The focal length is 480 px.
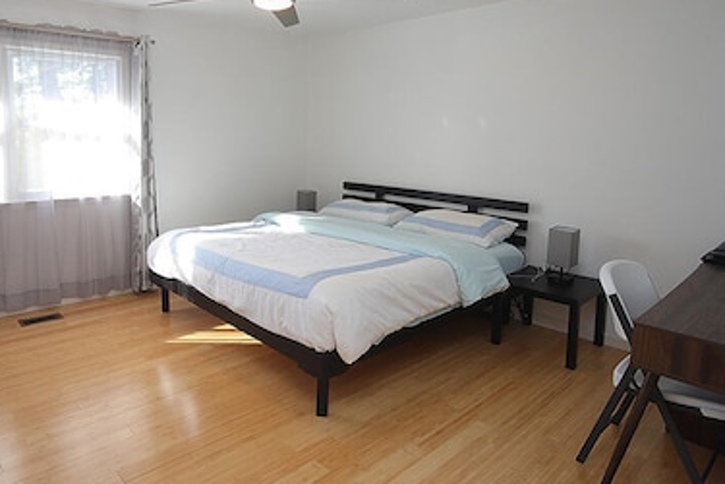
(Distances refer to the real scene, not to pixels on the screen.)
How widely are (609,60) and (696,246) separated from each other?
137 centimetres

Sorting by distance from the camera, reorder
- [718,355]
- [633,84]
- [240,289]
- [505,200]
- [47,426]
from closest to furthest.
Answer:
[718,355] → [47,426] → [240,289] → [633,84] → [505,200]

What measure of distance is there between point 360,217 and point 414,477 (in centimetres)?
265

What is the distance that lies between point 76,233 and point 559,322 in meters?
4.13

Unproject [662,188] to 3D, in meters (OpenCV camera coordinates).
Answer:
(1.98, -0.39, 3.56)

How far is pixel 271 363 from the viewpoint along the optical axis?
3.29 metres

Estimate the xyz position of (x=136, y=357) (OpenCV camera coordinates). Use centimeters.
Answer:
(-156, 77, 324)

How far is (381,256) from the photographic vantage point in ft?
11.3

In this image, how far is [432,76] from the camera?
14.8ft

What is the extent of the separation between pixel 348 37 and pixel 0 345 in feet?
14.0

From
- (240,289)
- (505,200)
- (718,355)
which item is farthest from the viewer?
(505,200)

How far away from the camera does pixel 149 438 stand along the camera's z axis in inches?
96.1

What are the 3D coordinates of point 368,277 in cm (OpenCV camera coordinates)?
(1, 19, 291)

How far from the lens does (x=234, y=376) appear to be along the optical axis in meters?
3.09

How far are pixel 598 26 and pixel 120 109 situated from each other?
12.8 ft

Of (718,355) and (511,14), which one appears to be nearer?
(718,355)

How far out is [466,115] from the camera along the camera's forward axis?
4.37 meters

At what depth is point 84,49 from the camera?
368 centimetres

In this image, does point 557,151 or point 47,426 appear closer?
point 47,426

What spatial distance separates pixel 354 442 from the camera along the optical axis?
2.58 m

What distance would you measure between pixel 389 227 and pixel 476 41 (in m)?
1.77

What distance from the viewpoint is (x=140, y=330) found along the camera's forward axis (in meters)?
3.66

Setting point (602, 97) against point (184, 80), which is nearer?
point (602, 97)
